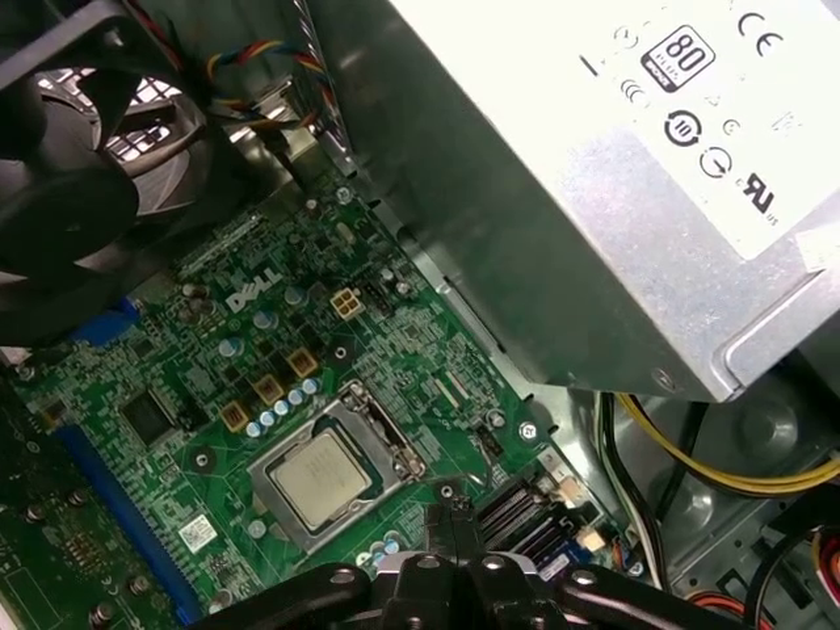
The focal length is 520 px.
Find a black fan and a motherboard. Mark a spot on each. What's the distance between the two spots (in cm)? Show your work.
Black fan: pixel (92, 223), depth ≈ 13.9 cm
Motherboard: pixel (295, 394), depth ≈ 21.6 cm
Gap in the image plane ≈ 6.8 cm
Depth gap = 21.6 - 13.9 = 7.7 cm
Total distance = √(gap in the image plane² + depth gap²) = √(6.8² + 7.7²) = 10.3 cm
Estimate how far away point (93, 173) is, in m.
0.127
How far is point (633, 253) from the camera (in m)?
0.088
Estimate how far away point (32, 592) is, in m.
0.156
